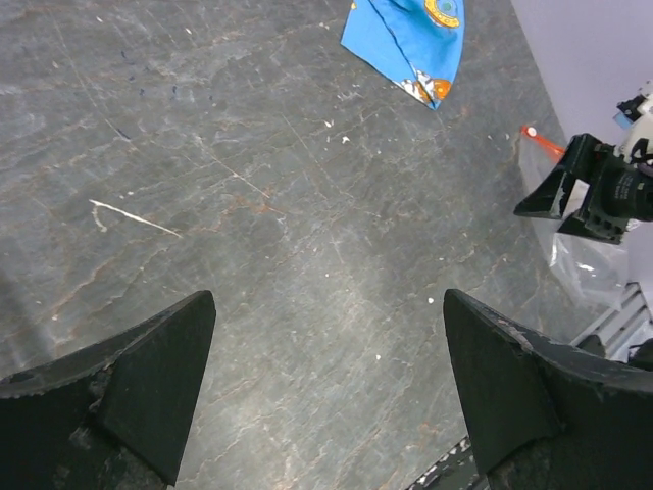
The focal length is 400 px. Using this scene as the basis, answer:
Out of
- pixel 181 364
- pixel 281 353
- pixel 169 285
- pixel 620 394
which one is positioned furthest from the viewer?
pixel 281 353

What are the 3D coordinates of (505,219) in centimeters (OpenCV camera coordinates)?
(24.3, -3.4, 55.9)

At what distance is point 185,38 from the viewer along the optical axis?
0.36 metres

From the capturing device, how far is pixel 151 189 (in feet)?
1.04

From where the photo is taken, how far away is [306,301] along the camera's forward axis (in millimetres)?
367

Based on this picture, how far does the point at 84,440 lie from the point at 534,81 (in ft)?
2.68

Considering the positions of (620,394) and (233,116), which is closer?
(620,394)

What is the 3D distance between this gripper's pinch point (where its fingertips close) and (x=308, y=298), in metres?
0.22

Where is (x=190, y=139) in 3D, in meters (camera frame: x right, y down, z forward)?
(-0.123, -0.091, 0.343)

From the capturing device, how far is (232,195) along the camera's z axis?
13.85 inches

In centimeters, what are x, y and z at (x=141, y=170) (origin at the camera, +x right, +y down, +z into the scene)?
(-15.3, -5.9, 31.6)

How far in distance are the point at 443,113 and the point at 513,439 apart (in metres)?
0.51

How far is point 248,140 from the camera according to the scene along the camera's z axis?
1.222 ft

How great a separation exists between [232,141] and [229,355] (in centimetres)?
18.9

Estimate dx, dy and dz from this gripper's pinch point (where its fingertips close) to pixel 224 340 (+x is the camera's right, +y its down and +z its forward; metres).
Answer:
(-0.085, 0.058, 0.171)

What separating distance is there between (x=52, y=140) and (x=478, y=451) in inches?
13.04

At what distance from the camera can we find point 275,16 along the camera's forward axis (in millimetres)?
424

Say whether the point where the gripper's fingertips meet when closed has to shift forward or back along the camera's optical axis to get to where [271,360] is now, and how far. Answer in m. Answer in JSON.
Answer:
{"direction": "forward", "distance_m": 0.188}

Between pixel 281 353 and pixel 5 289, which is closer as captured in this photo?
pixel 5 289

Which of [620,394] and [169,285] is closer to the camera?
[620,394]

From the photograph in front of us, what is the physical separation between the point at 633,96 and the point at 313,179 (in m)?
0.59

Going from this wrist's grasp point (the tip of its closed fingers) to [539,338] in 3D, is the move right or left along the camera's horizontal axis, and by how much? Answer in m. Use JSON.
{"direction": "right", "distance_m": 0.052}

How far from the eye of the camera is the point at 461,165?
534 millimetres

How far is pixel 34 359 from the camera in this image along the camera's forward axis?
254 mm

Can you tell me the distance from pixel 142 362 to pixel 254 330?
248 mm

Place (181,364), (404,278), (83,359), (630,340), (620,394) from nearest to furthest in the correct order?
(620,394) → (83,359) → (181,364) → (404,278) → (630,340)

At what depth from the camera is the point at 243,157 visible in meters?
0.37
